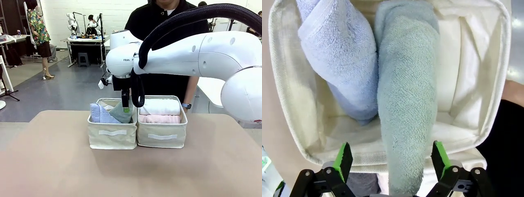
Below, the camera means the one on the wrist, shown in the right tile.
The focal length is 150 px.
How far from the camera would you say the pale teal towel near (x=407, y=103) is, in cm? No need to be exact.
13
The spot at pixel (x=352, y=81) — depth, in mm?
168
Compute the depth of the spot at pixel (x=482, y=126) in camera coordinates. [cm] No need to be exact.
21
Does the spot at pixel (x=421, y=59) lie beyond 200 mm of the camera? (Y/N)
N
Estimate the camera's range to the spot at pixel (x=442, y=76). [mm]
268
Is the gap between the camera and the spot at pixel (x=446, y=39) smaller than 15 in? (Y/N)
Y
